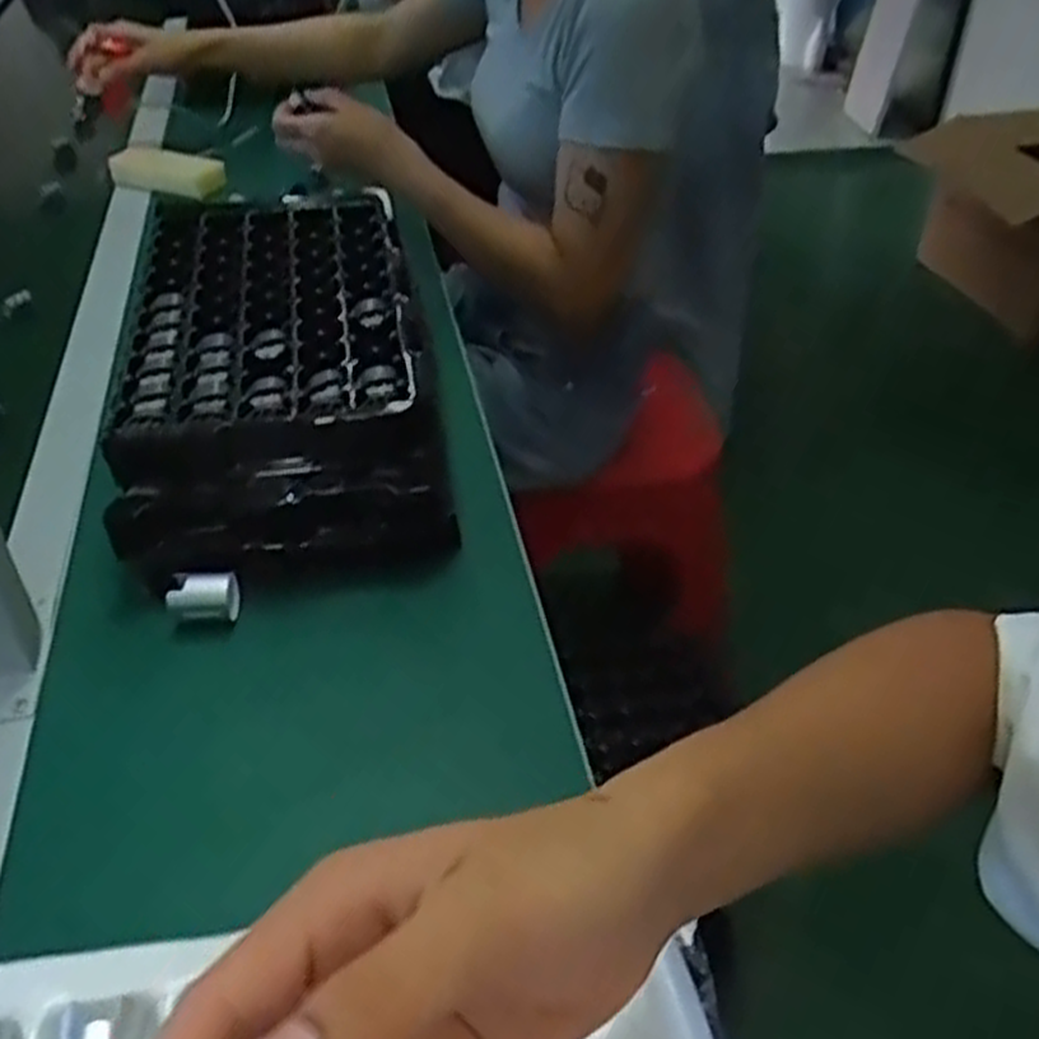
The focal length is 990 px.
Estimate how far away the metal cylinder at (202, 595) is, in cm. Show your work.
Endpoints: (165, 597), (241, 597)
Real size ≈ 4.7 cm
Size in pixels = 241 − 165 = 76 px
Depth = focal length × real size ÷ size in pixels = 990 × 4.7 ÷ 76 = 61.2 cm
